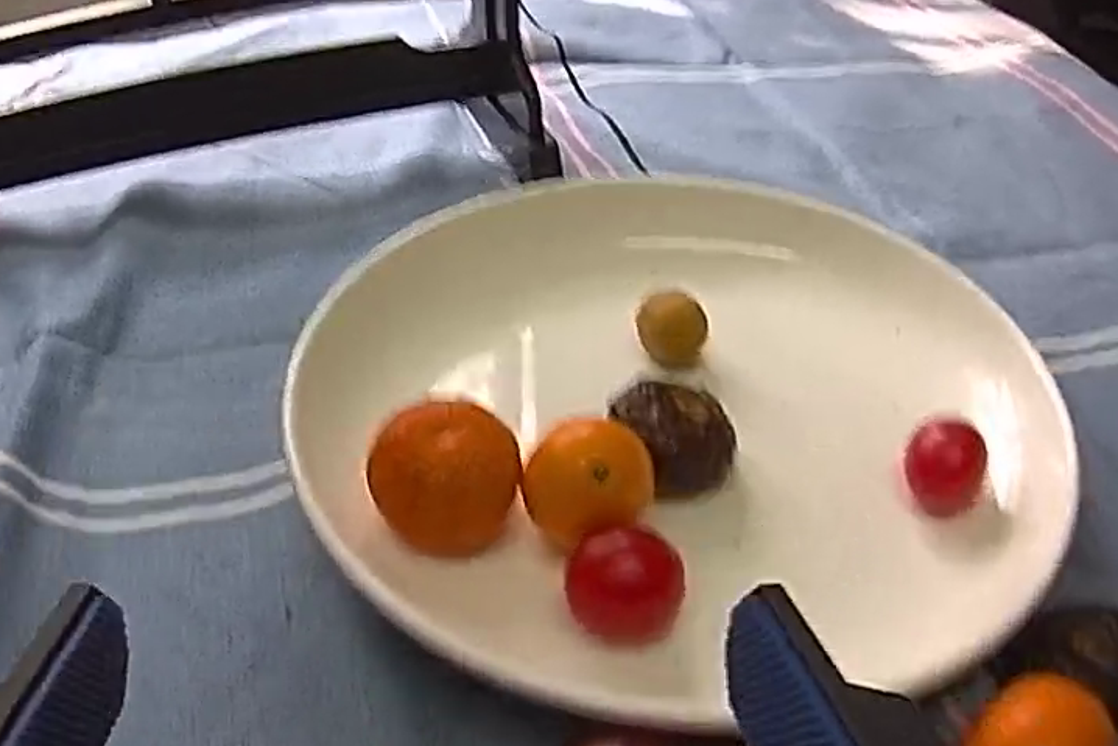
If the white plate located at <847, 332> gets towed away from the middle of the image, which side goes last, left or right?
left
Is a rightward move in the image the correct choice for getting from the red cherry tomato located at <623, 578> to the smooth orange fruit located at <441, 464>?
no
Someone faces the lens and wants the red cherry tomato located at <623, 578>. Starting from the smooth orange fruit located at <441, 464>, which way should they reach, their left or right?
left
